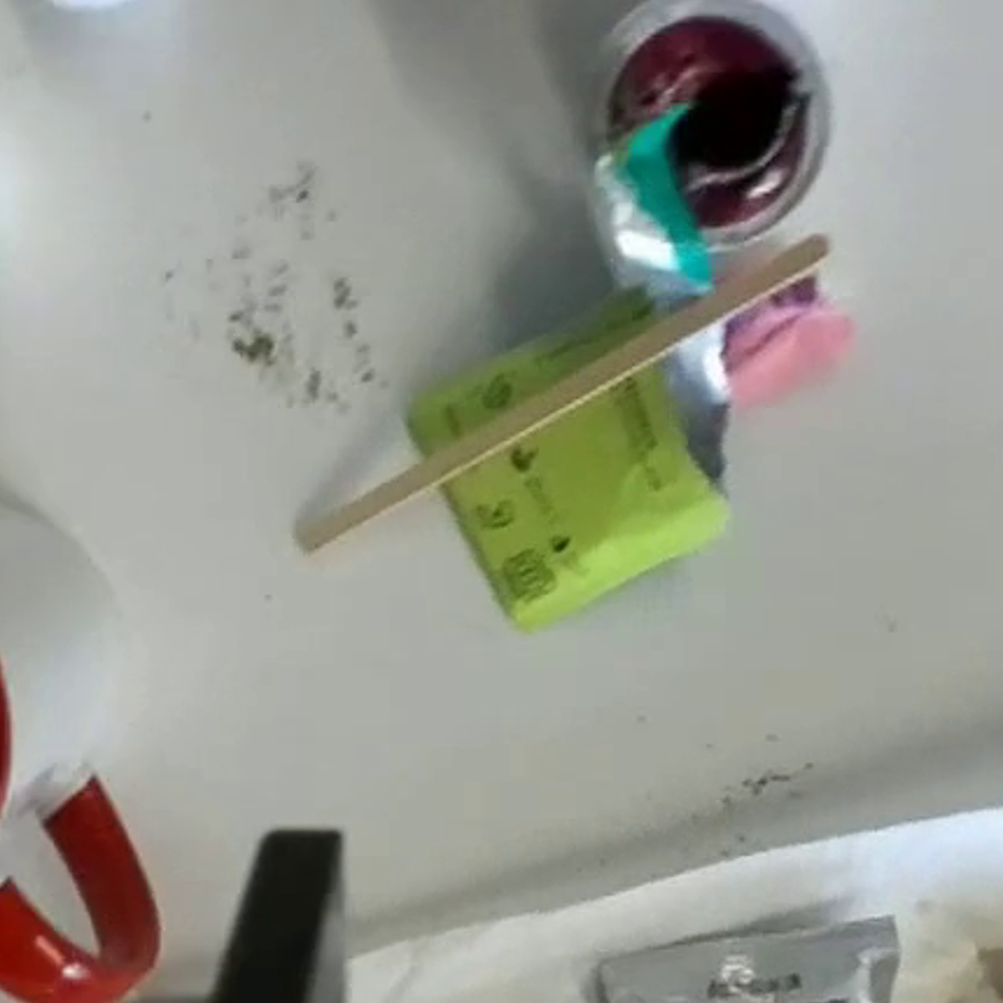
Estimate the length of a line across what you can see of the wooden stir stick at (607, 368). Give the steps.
Physical size ≈ 13.6 cm
Opposite edges: (302, 545), (827, 242)
Apparent size = sqrt((827 - 302)^2 + (545 - 242)^2) = 606 px
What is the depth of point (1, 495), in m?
0.41
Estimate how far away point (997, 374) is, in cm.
38.9
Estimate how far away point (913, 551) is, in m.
0.40
